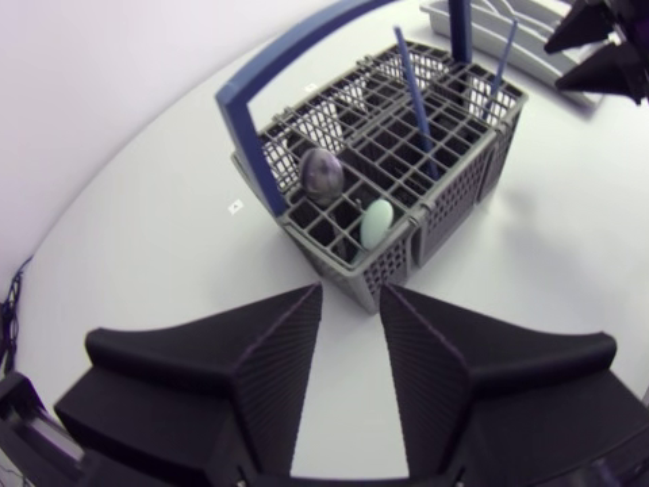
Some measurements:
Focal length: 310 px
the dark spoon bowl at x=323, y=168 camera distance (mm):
179
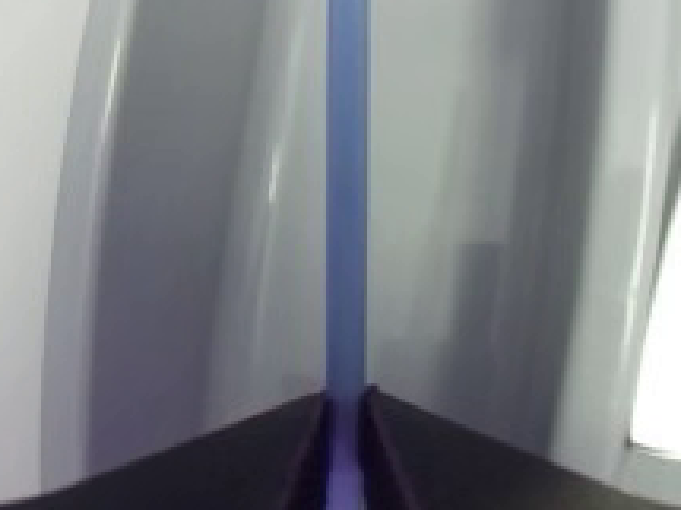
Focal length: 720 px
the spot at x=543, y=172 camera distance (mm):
141
